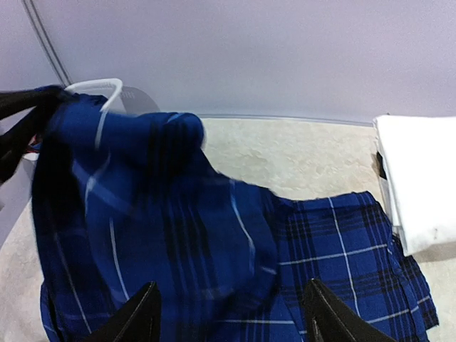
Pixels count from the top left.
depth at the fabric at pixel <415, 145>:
31 centimeters
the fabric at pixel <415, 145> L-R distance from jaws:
30 centimeters right
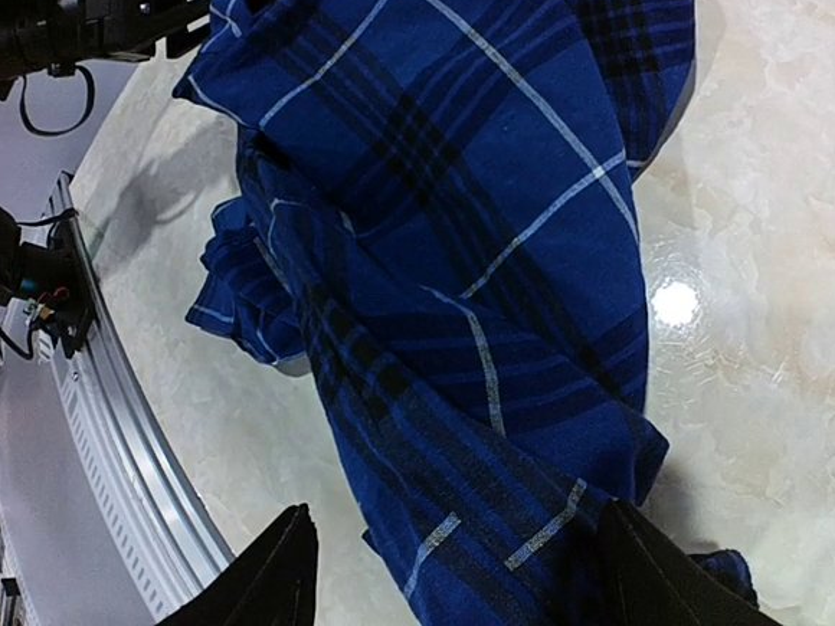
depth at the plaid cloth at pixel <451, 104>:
18 centimeters
